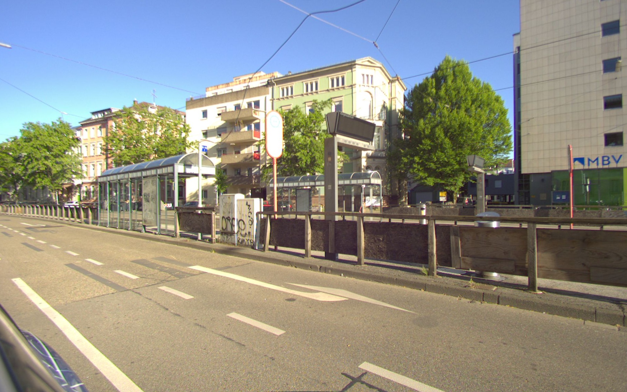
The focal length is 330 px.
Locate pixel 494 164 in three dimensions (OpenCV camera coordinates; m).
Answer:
(16.24, -2.57, 28.52)

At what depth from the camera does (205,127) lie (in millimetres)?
45945

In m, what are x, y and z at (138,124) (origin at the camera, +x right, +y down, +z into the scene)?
(-22.56, -9.06, 43.24)

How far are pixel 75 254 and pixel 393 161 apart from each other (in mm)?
28062

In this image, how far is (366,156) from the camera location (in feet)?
113

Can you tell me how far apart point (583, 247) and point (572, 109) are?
35.5m

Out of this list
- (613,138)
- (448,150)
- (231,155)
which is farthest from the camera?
(231,155)

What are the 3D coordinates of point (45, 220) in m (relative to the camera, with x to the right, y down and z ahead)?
(-19.75, 1.83, 24.46)

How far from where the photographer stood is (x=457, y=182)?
30.7 m

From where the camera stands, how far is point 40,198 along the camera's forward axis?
68.1 metres

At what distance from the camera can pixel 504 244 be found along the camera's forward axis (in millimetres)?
4855

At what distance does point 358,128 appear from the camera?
767cm

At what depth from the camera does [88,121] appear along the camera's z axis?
6093 centimetres

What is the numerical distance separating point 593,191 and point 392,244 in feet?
99.0

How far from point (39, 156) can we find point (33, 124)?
6555mm

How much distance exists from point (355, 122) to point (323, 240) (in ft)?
8.94

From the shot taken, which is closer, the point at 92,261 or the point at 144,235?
the point at 92,261

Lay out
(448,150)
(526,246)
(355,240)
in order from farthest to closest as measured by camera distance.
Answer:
(448,150) → (355,240) → (526,246)

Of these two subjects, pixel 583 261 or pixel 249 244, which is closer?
pixel 583 261

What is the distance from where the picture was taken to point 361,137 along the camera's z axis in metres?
7.81

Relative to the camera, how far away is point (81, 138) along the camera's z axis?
198ft

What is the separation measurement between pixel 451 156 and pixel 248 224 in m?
24.7

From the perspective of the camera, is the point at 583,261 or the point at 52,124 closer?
the point at 583,261
